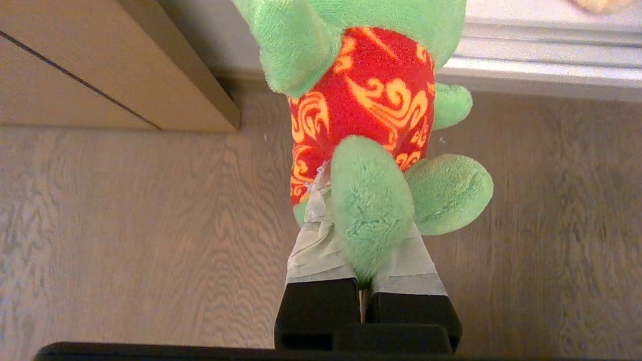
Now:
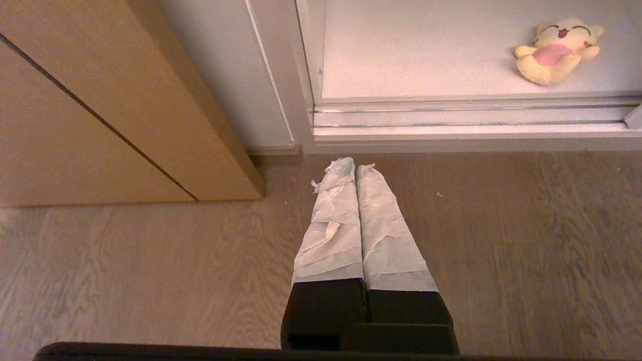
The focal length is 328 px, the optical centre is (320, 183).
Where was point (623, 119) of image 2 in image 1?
out of view
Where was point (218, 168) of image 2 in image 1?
[180, 99]
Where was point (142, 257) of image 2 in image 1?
[100, 191]
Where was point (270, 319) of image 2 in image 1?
[246, 266]
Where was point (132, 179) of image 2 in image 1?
[72, 103]
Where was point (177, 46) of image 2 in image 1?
out of view
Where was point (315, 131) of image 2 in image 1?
hidden
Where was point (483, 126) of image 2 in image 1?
[508, 62]
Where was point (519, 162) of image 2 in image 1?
[538, 108]
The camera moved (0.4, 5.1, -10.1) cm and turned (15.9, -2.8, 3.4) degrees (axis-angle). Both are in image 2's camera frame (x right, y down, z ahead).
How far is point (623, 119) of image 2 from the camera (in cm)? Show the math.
In image 1: out of view, so can't triangulate
Estimated depth ≈ 68.1 cm
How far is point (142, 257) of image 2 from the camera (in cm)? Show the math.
In image 1: (100, 191)
Lens distortion: small
With the camera's turn undone = (100, 191) rotated by (-15.9, 2.8, -3.4) degrees = (116, 297)
Disparity in y = 297 − 257 = 40 px
Pixels from centre = 297 − 183 = 114 px
Depth = (focal length × move down − pixels from centre × move ahead) / disparity = (328 × 5.1 − 114 × (-10.1)) / 40 = (1672.8 − (-1151.4)) / 40 = 2824.2 / 40 = 70.6 cm
